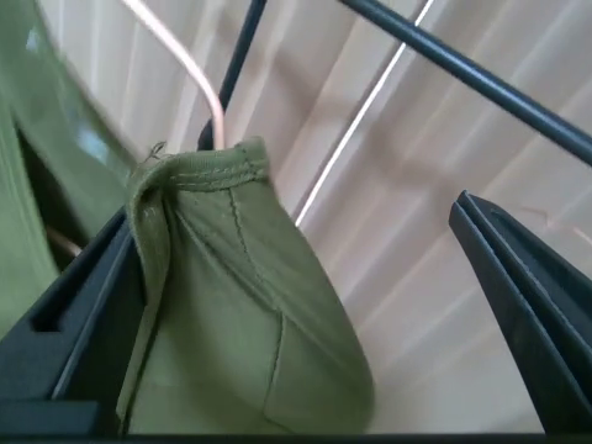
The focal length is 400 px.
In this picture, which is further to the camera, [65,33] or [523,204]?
[65,33]

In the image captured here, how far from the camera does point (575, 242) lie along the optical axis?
63.5 centimetres

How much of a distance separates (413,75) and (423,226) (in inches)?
10.50

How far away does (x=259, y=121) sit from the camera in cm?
76.3

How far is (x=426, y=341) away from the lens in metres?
0.849

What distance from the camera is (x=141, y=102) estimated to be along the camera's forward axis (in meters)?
0.878

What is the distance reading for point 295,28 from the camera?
64.7 centimetres

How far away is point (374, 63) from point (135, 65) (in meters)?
0.523

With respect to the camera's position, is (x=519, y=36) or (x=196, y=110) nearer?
(x=519, y=36)

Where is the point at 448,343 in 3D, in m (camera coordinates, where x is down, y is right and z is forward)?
(0.250, 0.312, 0.825)

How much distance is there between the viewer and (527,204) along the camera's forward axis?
0.643m

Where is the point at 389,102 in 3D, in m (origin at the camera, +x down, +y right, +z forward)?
(-0.194, 0.151, 0.653)

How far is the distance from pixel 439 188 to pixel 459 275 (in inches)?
6.97

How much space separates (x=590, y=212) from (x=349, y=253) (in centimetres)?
41.2

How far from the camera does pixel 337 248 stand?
0.847 m

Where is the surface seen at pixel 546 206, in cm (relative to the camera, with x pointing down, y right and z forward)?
(-2.4, 39.2, 63.1)

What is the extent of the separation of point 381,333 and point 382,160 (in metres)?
0.407

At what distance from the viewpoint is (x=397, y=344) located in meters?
0.890

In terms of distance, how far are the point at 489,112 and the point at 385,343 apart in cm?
53.9

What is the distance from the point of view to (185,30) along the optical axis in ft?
2.441
